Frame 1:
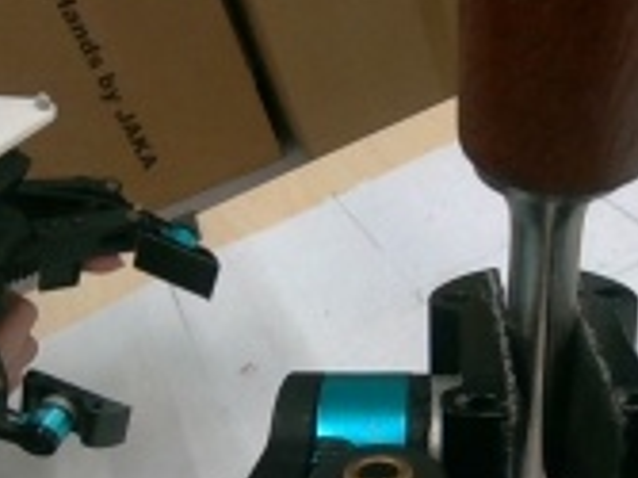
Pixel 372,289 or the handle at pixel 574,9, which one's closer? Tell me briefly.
Looks like the handle at pixel 574,9.
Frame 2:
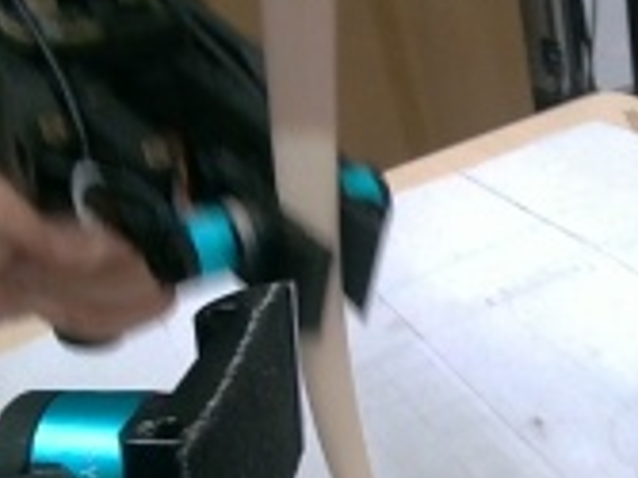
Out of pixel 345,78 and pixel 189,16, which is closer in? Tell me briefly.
Going with pixel 189,16.
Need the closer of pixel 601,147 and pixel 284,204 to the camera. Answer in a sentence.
Pixel 284,204 is closest.
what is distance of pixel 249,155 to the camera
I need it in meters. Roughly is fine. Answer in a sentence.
Pixel 249,155 sits about 0.22 m away.
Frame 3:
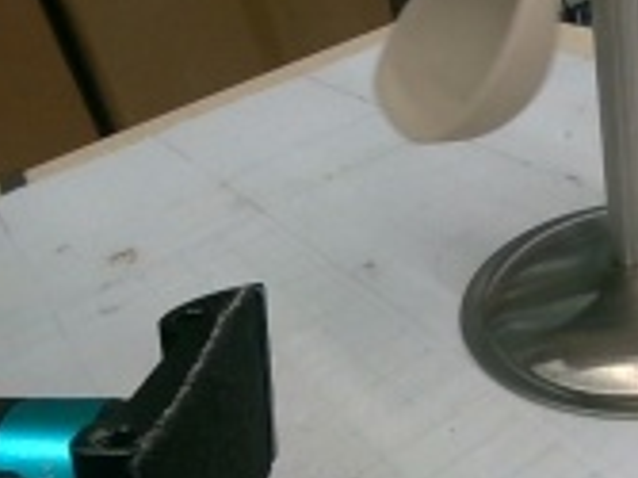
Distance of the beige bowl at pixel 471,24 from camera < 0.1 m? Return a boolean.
false
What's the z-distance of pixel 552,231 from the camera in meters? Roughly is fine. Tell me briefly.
Roughly 0.38 m.
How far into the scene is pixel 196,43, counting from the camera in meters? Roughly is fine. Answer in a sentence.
That's 2.00 m.
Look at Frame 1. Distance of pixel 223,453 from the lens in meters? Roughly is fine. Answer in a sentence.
The camera is 0.41 m from pixel 223,453.
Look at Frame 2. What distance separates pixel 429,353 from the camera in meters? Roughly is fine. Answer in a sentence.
The depth is 0.44 m.
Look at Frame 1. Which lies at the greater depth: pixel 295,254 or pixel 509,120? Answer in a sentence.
The more distant is pixel 295,254.
